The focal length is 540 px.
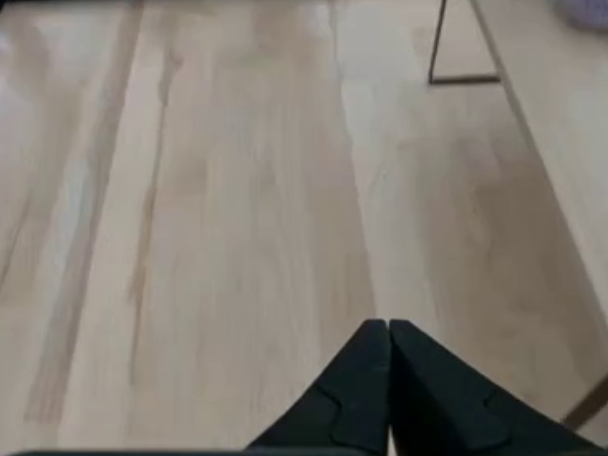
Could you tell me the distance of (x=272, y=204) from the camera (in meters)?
0.496

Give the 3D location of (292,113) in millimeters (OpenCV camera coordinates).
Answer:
(-11, -120, 571)

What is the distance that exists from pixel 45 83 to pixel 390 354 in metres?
0.643

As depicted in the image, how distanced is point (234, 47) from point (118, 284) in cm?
33.8

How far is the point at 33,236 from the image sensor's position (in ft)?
1.596

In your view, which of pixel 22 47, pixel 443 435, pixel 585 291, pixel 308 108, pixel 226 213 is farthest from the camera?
pixel 22 47

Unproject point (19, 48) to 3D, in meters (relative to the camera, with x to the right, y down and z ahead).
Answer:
(-0.341, -0.214, 0.668)

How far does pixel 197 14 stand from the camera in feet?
2.290

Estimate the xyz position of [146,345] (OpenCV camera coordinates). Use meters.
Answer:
(-0.120, 0.090, 0.414)

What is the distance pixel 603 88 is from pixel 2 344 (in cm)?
47.5

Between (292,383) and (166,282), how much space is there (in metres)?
0.139

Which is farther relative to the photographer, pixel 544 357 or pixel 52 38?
pixel 52 38

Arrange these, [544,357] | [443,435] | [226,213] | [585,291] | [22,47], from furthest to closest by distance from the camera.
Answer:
[22,47], [226,213], [544,357], [585,291], [443,435]

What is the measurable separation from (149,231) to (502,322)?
0.309 meters

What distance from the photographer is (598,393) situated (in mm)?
249

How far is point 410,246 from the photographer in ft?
1.503

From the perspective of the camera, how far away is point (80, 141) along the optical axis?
22.08 inches

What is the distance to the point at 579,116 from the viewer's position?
334 mm

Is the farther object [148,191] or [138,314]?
[148,191]

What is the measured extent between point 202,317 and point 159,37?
0.400m

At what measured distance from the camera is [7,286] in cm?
45.5

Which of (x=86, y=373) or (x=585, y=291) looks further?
(x=86, y=373)

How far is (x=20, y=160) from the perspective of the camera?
21.62 inches
